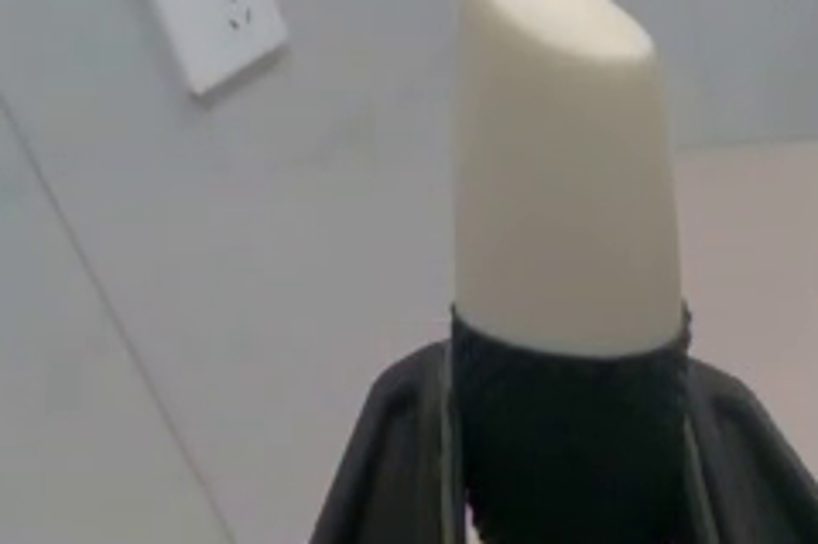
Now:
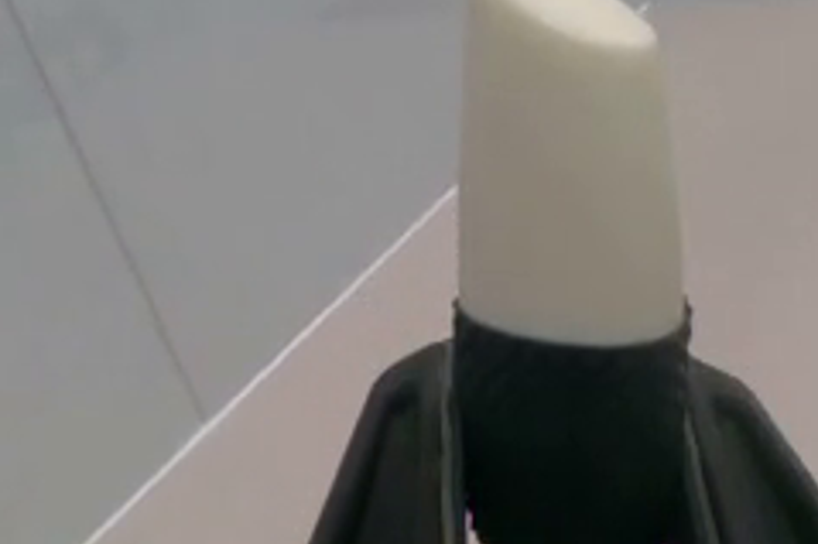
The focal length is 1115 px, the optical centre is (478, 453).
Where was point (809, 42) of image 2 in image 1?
[799, 181]
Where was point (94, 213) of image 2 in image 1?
[156, 416]
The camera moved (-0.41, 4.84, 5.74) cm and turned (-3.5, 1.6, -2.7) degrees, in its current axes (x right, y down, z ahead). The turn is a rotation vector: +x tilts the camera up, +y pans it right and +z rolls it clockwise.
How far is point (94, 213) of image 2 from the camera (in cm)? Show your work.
In image 1: (156, 416)
Lens distortion: small
With the camera's turn undone = (156, 416) rotated by (3.5, -1.6, 2.7) degrees = (124, 331)
Shift in y = 331 - 213 = 118 px
Pixels from centre = 331 - 453 = -122 px
Depth = (focal length · move down - pixels from centre · move ahead) / shift = (1115 · 4.84 - (-122) · 5.74) / 118 = (5396.6 - (-700.28)) / 118 = 6096.88 / 118 = 51.7 cm
